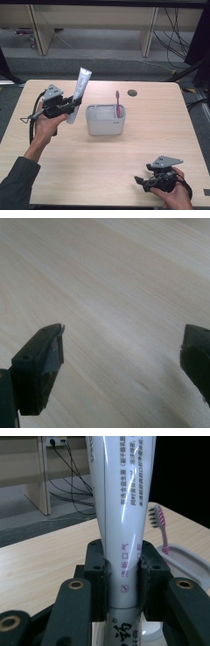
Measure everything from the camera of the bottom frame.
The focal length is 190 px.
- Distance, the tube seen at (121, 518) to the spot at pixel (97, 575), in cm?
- 2.7 cm.
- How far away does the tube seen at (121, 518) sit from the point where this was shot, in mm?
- 83 mm.
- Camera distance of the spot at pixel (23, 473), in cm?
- 152.3 cm.
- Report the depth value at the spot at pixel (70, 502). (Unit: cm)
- 209.2 cm.
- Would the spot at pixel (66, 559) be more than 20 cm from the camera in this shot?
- Yes.
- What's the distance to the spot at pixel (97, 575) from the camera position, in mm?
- 74 mm.
